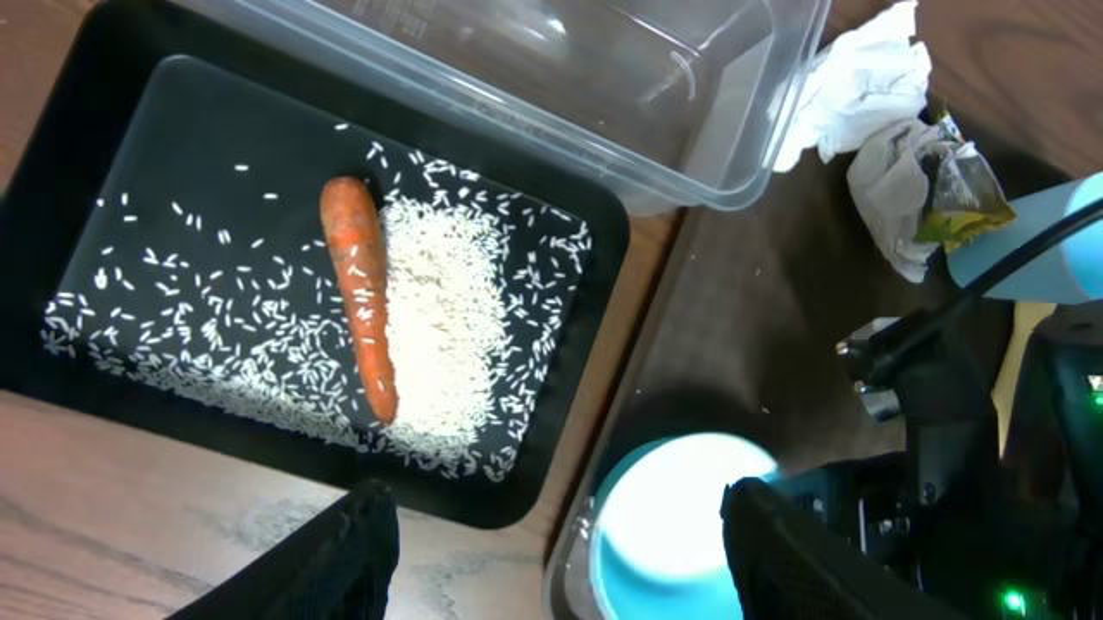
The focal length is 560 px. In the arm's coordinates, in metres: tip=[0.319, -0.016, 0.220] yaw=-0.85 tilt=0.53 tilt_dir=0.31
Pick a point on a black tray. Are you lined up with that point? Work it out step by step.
Black tray: pixel (135, 33)
Spot straight below the gripper: (462, 382)
Error right in the image ≈ -0.158 m
Error up in the image ≈ 0.169 m
Image right, in the arm's axes = (cos(yaw), sin(yaw)) = (cos(-0.85), sin(-0.85)) = (0.660, -0.751)
Image up, in the arm's axes = (-sin(yaw), cos(yaw)) = (0.751, 0.660)
Move = error right · image right + error up · image up = -0.158 · (0.660, -0.751) + 0.169 · (0.751, 0.660) = (0.023, 0.230) m
Goal = tip + move = (0.319, -0.016) + (0.023, 0.230) = (0.342, 0.214) m
Length of the move = √(0.023² + 0.230²) = 0.231 m
Lined up (within 0.02 m)? 0.231 ≥ 0.02, so no
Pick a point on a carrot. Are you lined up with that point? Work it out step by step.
Carrot: pixel (350, 217)
Spot straight below the gripper: (462, 382)
Error right in the image ≈ -0.057 m
Error up in the image ≈ 0.085 m
Image right, in the arm's axes = (cos(yaw), sin(yaw)) = (cos(-0.85), sin(-0.85)) = (0.660, -0.751)
Image up, in the arm's axes = (-sin(yaw), cos(yaw)) = (0.751, 0.660)
Move = error right · image right + error up · image up = -0.057 · (0.660, -0.751) + 0.085 · (0.751, 0.660) = (0.026, 0.099) m
Goal = tip + move = (0.319, -0.016) + (0.026, 0.099) = (0.345, 0.083) m
Length of the move = √(0.026² + 0.099²) = 0.102 m
Lined up (within 0.02 m)? 0.102 ≥ 0.02, so no
